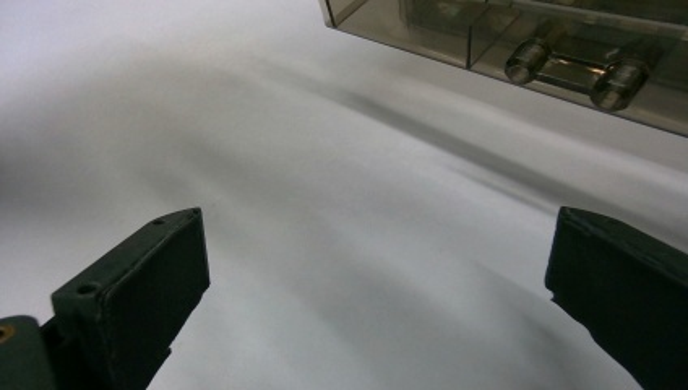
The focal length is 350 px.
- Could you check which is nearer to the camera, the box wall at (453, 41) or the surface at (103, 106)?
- the box wall at (453, 41)
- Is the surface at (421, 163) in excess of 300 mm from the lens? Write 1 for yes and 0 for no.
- 0
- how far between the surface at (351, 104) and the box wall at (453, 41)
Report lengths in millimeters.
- ~68 mm
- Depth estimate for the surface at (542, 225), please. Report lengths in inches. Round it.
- ~5 in
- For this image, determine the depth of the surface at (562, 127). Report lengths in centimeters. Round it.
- ~15 cm
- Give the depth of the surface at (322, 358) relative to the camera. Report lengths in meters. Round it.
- ~0.11 m
